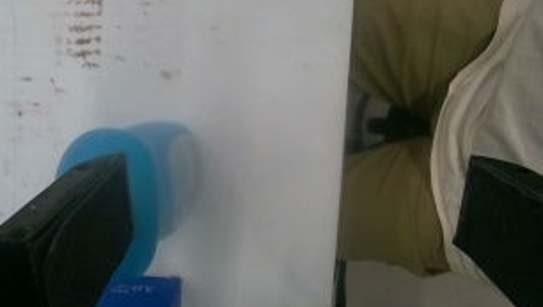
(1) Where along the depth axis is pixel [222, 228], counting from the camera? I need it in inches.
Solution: Pixel [222, 228] lies at roughly 13.9 in from the camera.
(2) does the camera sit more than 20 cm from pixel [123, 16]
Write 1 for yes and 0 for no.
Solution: 1
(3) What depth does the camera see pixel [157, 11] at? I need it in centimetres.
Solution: Seen from the camera, pixel [157, 11] lies at a depth of 33.5 cm.
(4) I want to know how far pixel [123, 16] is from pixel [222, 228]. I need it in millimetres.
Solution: The 3D distance between pixel [123, 16] and pixel [222, 228] comes to 210 mm.
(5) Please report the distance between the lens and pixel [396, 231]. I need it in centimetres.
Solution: The z-distance from the camera to pixel [396, 231] is 49.7 cm.
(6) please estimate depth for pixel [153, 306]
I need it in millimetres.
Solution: The camera sees pixel [153, 306] at a depth of 306 mm.
